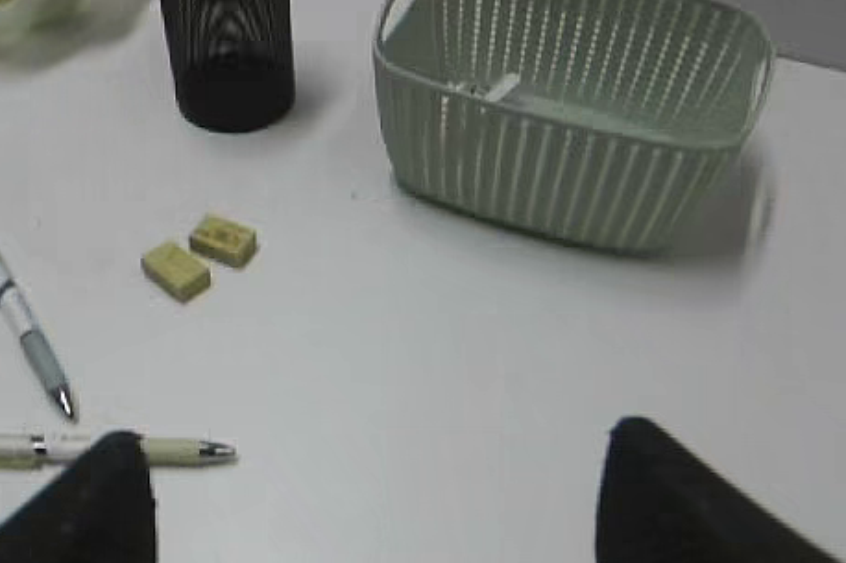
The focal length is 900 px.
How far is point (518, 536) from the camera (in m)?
0.404
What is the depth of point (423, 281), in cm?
50.2
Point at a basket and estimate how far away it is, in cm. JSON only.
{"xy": [638, 78], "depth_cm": 58.0}
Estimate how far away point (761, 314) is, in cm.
49.4
